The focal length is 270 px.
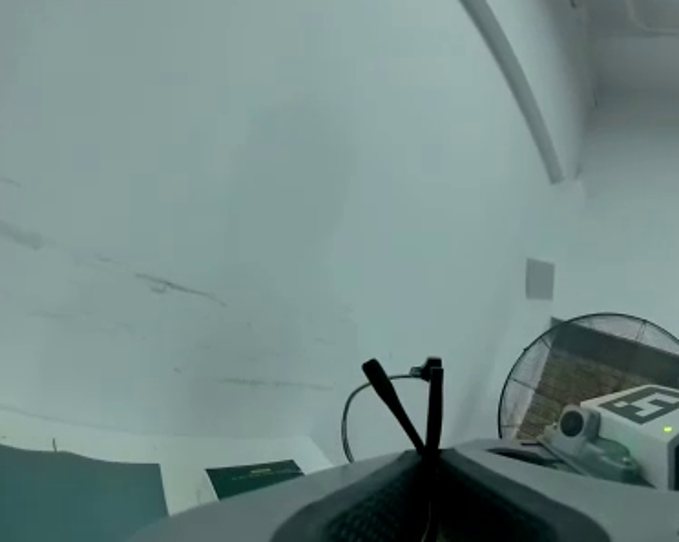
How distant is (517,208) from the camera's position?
1.028 m

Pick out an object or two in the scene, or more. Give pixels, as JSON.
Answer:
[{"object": "glasses", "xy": [433, 407]}]

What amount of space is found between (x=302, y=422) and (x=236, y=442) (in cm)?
16.7

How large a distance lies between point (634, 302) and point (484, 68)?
3.997 feet

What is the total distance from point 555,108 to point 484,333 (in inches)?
44.91

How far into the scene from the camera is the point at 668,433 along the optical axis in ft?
0.188

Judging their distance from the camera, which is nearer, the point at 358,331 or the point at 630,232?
the point at 358,331

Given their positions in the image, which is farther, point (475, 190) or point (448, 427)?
point (448, 427)

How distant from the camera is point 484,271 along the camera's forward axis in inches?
37.93

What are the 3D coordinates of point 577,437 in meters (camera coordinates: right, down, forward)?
(0.147, 0.106, 0.112)

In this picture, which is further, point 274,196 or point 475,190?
point 475,190

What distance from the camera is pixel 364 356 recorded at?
722 mm

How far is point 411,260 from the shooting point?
75.7cm

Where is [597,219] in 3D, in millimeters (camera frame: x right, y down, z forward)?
(1332, -340, 1062)

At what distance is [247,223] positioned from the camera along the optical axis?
0.533m

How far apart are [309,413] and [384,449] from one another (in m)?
0.368

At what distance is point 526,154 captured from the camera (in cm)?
99.9

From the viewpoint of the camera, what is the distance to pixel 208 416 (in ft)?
1.743
